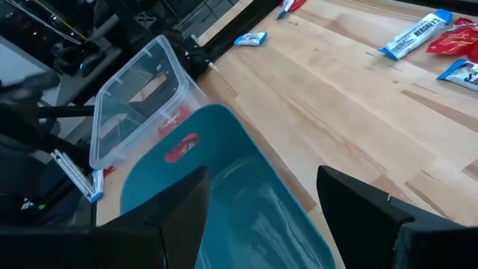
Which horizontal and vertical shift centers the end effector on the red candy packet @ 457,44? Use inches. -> right by 10.1 inches and up by 2.2 inches
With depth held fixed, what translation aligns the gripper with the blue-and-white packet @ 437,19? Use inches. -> right by 9.9 inches and up by 3.4 inches
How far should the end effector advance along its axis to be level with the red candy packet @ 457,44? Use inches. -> 8.9 inches
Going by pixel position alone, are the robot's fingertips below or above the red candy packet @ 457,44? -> below
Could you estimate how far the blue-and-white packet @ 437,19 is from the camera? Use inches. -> 12.8 inches
